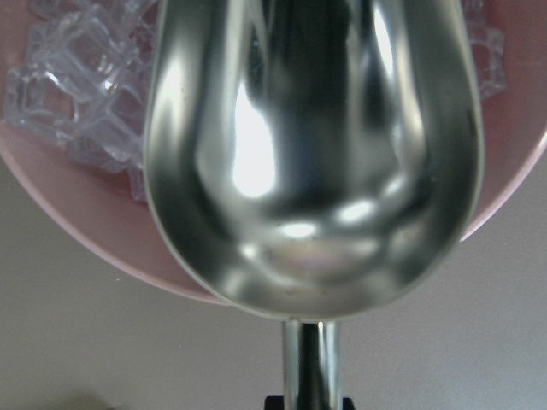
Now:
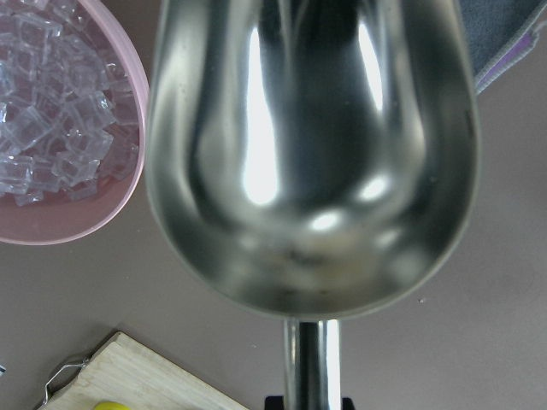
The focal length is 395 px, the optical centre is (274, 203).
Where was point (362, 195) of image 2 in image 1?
moved
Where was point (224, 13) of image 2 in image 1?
moved
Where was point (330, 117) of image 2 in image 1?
moved
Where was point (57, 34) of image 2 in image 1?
out of view
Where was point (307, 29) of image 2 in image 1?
moved
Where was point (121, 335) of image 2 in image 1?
out of view
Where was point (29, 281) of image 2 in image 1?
[22, 299]
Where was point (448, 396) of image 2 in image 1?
out of view
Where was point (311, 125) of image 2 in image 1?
moved
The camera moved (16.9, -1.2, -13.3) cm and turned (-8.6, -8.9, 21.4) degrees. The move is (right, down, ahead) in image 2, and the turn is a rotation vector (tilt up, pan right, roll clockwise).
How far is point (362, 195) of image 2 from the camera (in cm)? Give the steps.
Same point in image 1: it moved, so can't triangulate
Depth by eye ≈ 10.8 cm
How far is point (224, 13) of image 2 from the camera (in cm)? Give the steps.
Same point in image 1: it moved, so can't triangulate
Depth by eye ≈ 11.0 cm
